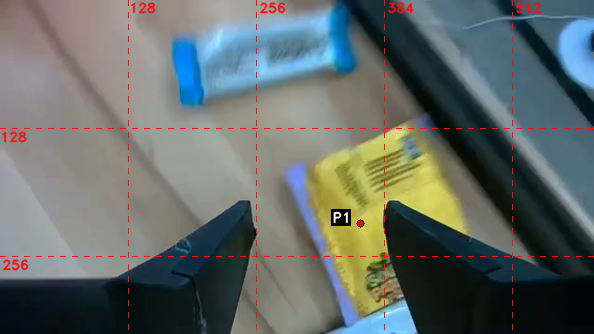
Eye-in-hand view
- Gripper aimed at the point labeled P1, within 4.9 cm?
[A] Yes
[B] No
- A
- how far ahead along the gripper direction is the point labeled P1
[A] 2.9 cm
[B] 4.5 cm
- A
